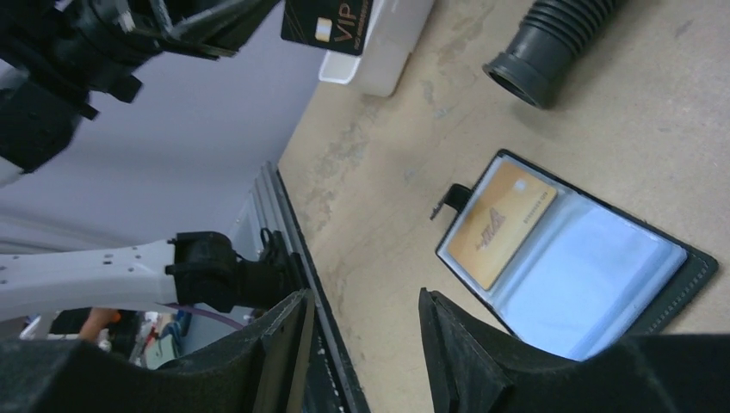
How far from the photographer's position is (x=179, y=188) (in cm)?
70.7

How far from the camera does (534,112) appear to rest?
28.6 centimetres

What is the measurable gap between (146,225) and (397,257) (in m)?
0.591

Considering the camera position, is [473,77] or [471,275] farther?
[473,77]

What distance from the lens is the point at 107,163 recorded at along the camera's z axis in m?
0.633

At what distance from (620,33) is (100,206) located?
79.2 cm

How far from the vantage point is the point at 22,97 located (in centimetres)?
26.2

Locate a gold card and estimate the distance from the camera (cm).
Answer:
(500,225), 27.4 cm

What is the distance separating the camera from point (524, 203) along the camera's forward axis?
10.36 inches

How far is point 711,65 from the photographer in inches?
8.01

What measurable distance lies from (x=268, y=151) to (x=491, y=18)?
0.491 m

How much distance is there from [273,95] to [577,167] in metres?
0.546

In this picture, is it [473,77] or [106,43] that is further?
[473,77]

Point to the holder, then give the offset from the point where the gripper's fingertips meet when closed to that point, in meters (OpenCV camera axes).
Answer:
(594,266), offset (0.132, 0.006, 0.068)

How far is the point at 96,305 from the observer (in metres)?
0.416

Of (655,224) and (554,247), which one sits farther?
(554,247)

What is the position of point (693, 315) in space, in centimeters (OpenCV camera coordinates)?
(15.9, 5.1, 18.3)

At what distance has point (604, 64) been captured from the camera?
25.1cm

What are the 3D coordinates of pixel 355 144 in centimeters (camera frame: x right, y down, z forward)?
(-2.2, -8.7, 48.9)

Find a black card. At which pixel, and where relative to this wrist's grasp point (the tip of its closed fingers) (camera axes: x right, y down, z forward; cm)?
(337,21), offset (-1.8, -13.7, 6.9)
